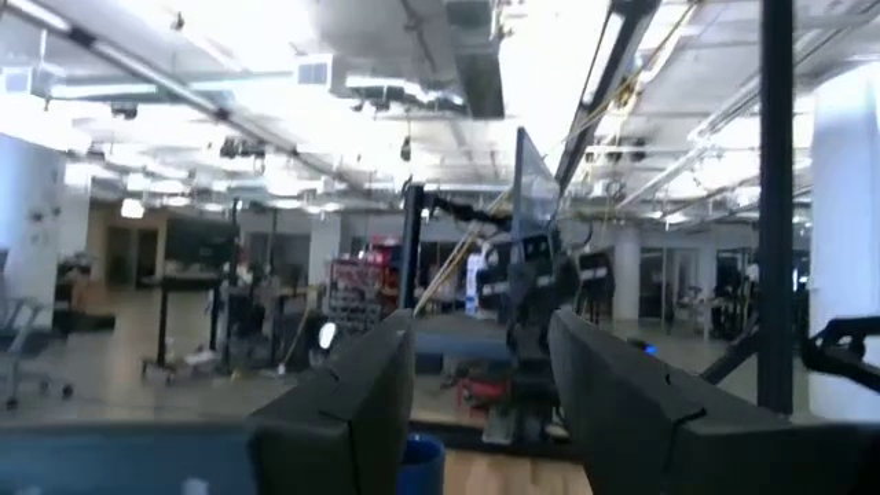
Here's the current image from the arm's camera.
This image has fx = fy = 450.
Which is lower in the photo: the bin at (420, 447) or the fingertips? In the photo, the bin at (420, 447) appears lower than the fingertips.
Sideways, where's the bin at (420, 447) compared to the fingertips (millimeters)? Best guess: 38 millimeters left.
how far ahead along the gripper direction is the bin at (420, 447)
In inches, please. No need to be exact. Still 12 inches.
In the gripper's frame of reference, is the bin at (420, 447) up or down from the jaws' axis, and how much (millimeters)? It's 323 millimeters down.
